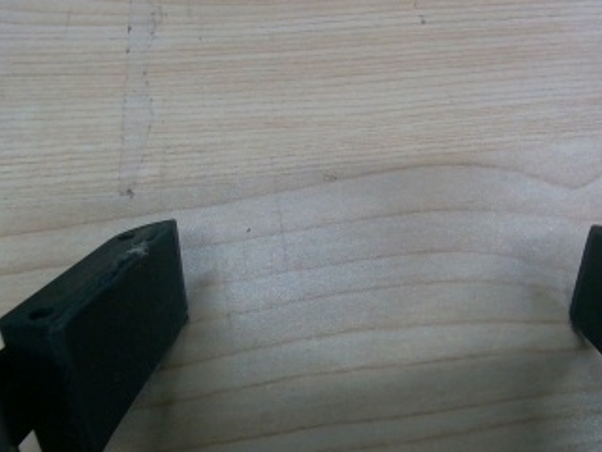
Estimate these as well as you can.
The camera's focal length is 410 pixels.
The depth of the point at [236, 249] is 4.8 inches.
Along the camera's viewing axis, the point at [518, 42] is 5.7 inches out.
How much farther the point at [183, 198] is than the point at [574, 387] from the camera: 1.2 inches.
